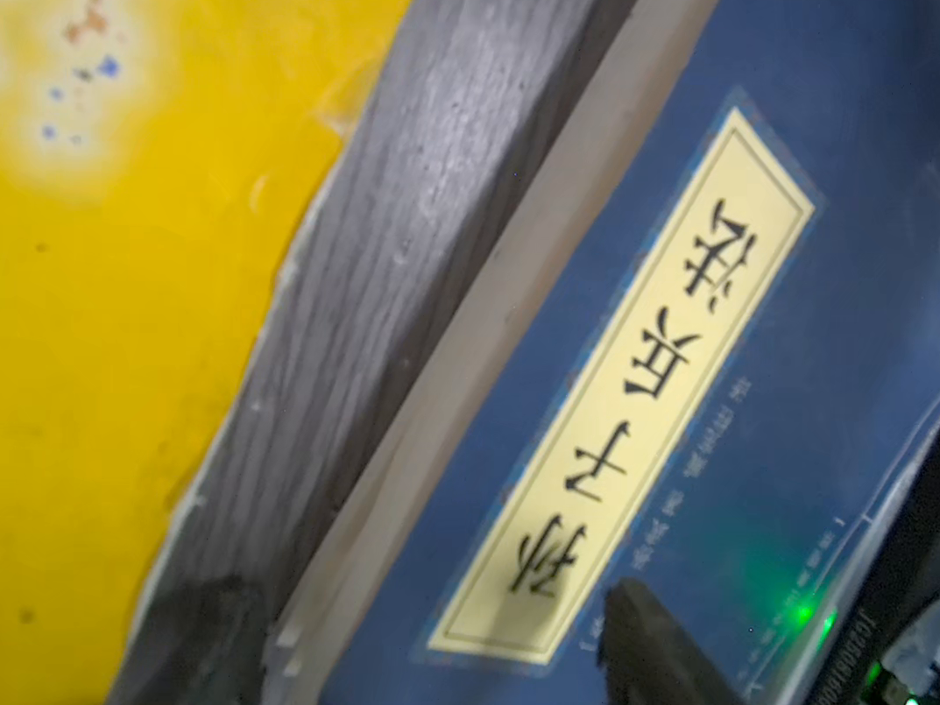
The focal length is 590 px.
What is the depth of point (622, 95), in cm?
8.4
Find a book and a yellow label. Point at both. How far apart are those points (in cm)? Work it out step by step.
Book: at (862, 99), depth ≈ 10.0 cm
Yellow label: at (734, 227), depth ≈ 9.5 cm
Difference in the image plane ≈ 3.2 cm
Depth difference = 10.0 - 9.5 = 0.5 cm
Distance = sqrt(difference in the image plane^2 + depth difference^2) = sqrt(3.2^2 + 0.5^2) = 3.2 cm
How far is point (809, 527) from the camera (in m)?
0.135
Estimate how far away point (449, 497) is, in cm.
8.4
